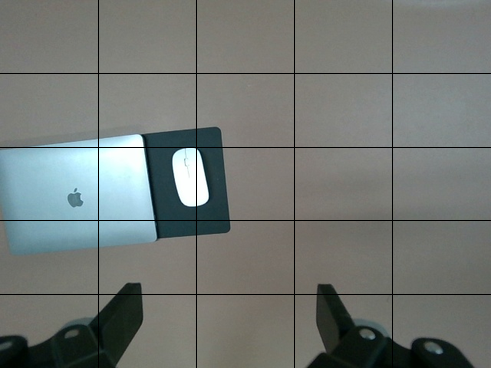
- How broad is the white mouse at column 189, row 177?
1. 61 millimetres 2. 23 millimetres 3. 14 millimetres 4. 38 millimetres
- 1
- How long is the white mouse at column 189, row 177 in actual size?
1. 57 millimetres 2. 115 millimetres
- 2
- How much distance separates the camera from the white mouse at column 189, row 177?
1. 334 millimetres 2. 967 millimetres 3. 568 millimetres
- 3
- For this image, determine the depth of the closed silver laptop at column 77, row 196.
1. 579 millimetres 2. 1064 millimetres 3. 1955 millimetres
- 1
